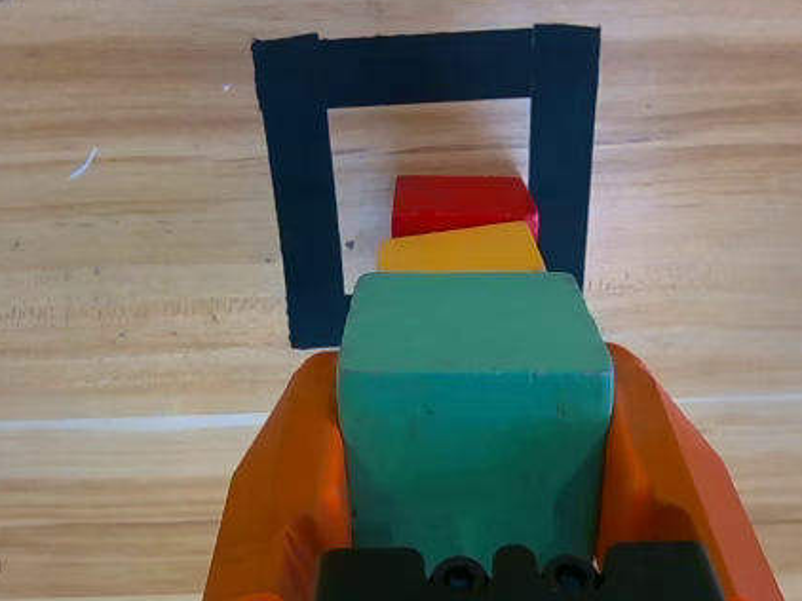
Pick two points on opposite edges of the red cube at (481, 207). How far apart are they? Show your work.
Physical size ≈ 4.0 cm
Edge pixels: (394, 206), (536, 208)
Size in pixels = √((536 - 394)² + (208 - 206)²) = 142 px
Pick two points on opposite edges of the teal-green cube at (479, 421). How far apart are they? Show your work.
Physical size ≈ 4.1 cm
Edge pixels: (341, 421), (609, 421)
Size in pixels = 609 - 341 = 268 px
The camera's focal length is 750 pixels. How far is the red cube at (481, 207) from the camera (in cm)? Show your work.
Distance from the camera = focal length × physical size / size in pixels = 750 × 4.0 / 142 = 21.1 cm
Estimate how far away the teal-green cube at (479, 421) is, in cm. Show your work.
Distance from the camera = focal length × physical size / size in pixels = 750 × 4.1 / 268 = 11.5 cm
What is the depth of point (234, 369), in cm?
27.1
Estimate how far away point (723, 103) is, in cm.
22.9
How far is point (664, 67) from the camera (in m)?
0.223
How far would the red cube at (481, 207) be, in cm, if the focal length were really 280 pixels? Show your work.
Distance from the camera = focal length × physical size / size in pixels = 280 × 4.0 / 142 = 7.9 cm
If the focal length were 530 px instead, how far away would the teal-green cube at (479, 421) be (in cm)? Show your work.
Distance from the camera = focal length × physical size / size in pixels = 530 × 4.1 / 268 = 8.1 cm
